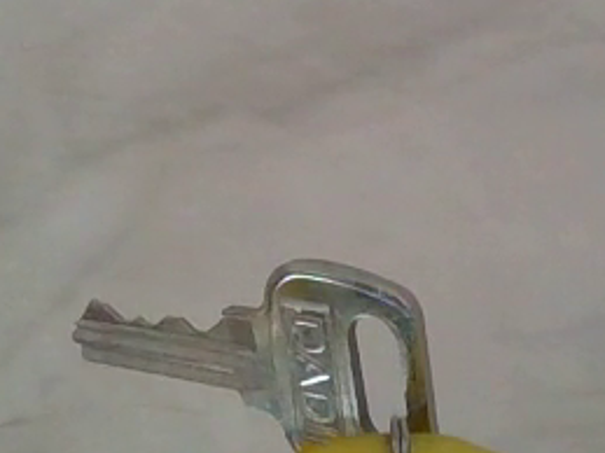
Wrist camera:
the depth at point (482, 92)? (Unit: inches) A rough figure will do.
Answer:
9 in.
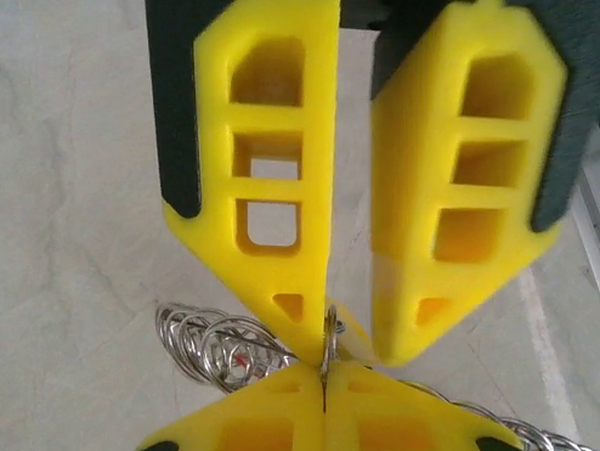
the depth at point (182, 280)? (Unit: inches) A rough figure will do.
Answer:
13 in.
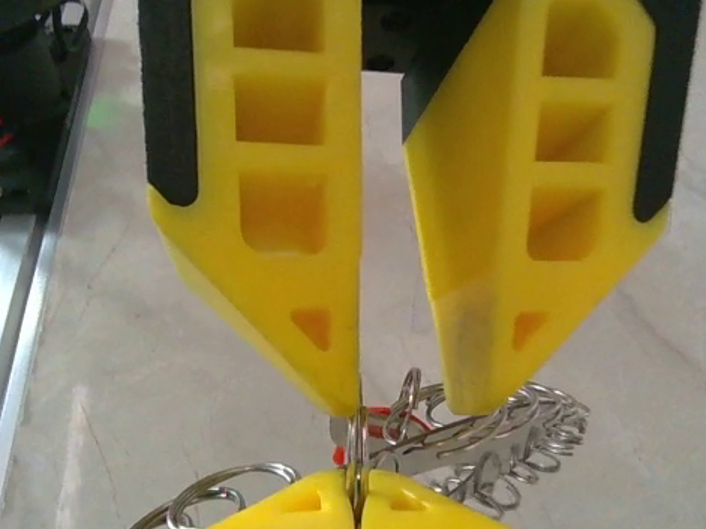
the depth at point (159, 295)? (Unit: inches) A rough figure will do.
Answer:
14 in.
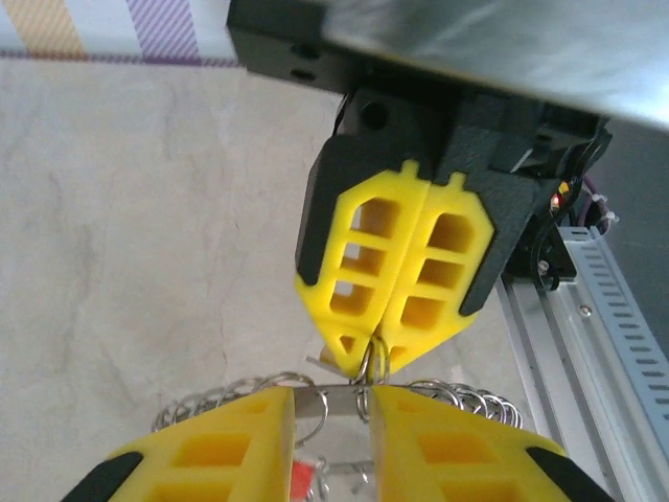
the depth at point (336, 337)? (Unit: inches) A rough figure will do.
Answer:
4 in.
